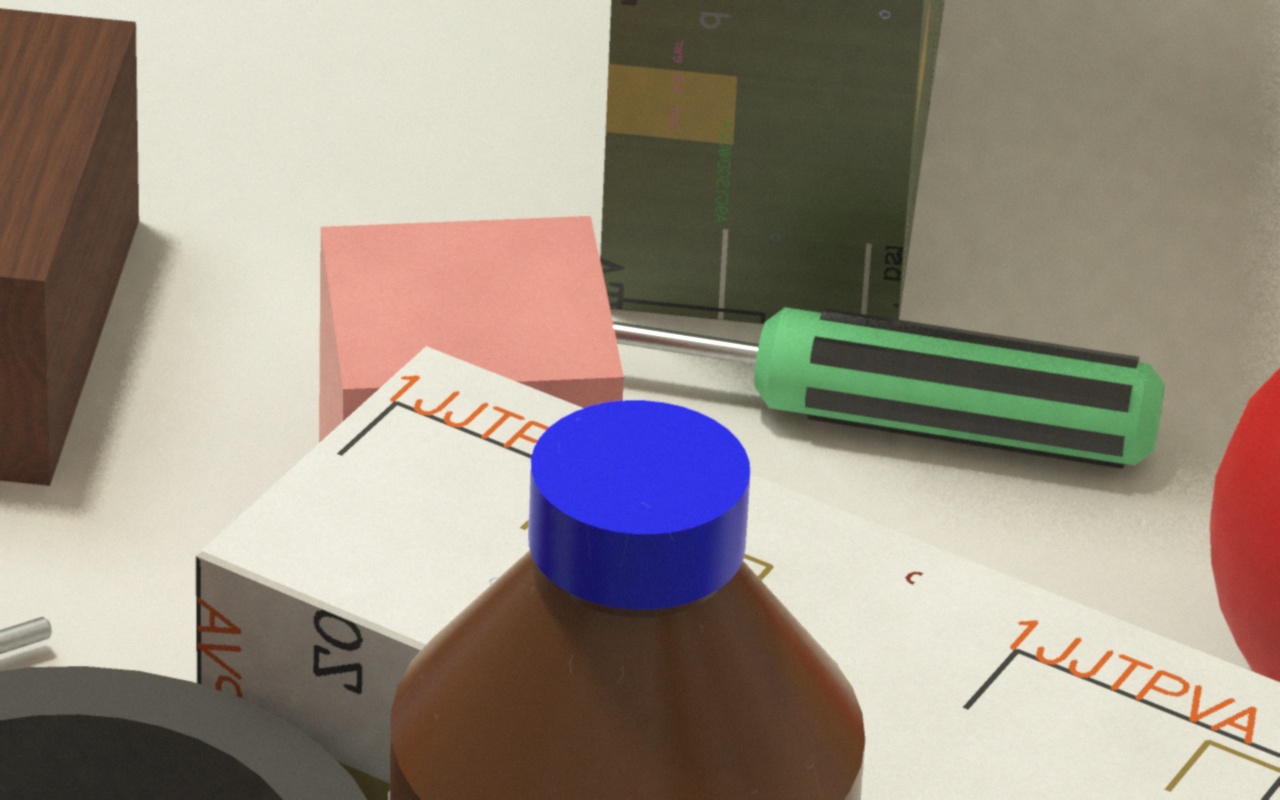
Q1. Estimate depth: the screwdriver at (942, 383). Round it.
A1. 104 centimetres

Q2. How far apart are the screwdriver at (942, 383) and the point at (118, 249) in real space, point to point? Round it.
A2. 16 centimetres

Q3. Using depth, how far is the point at (830, 305) from the point at (757, 96)? Round it.
A3. 5 centimetres

